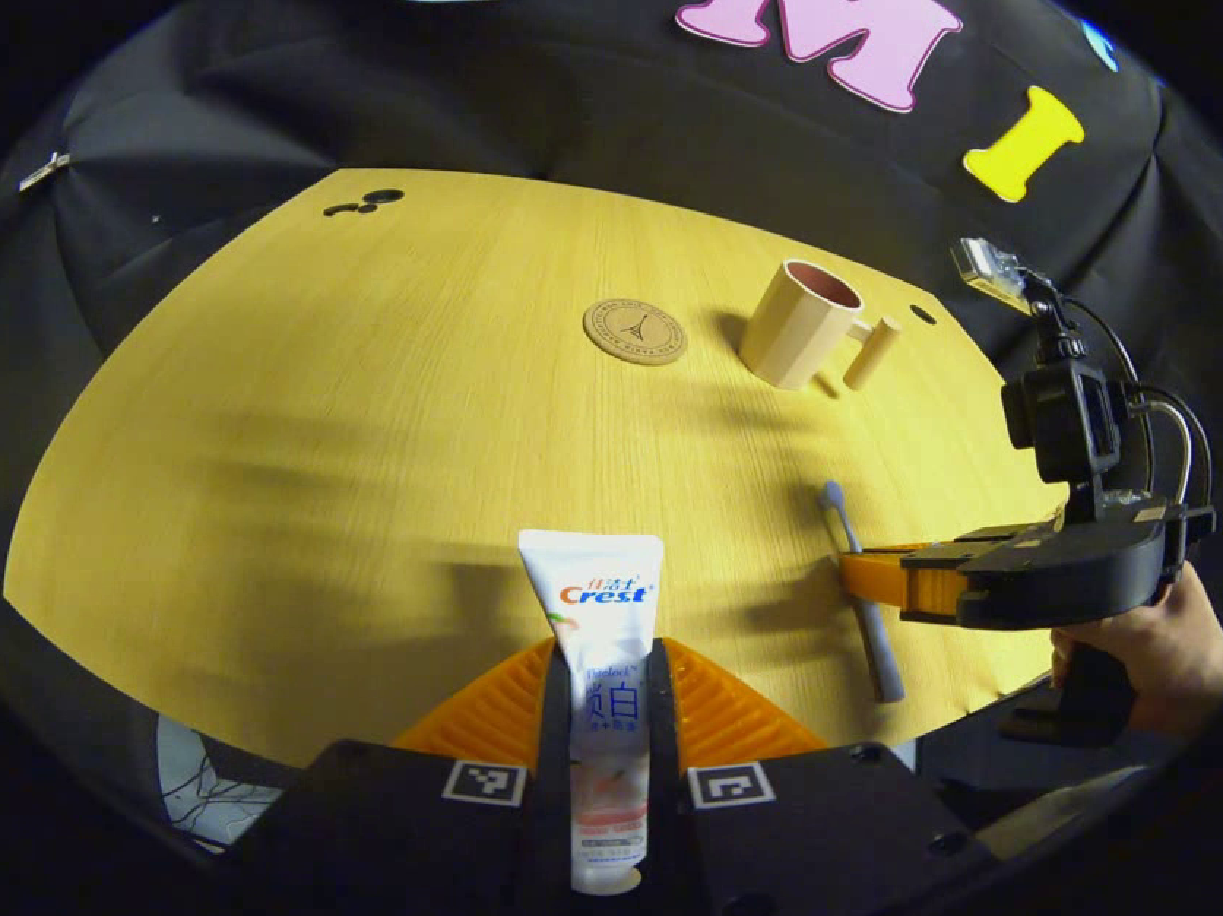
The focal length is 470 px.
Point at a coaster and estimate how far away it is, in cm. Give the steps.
Location: (633, 332)
Opposite edges: (583, 320), (688, 343)
Apparent size = sqrt((688 - 583)**2 + (343 - 320)**2) = 107 px
True size ~ 9.2 cm
Distance = focal length * true size / apparent size = 470 * 9.2 / 107 = 40.4 cm
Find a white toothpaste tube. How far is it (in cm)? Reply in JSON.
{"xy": [601, 620], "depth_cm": 11.7}
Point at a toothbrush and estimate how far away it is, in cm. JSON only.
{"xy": [880, 656], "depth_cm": 23.6}
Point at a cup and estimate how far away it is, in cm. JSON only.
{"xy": [801, 325], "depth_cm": 34.3}
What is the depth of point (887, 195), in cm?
53.8
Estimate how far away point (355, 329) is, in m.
0.309
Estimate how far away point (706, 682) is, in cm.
10.8
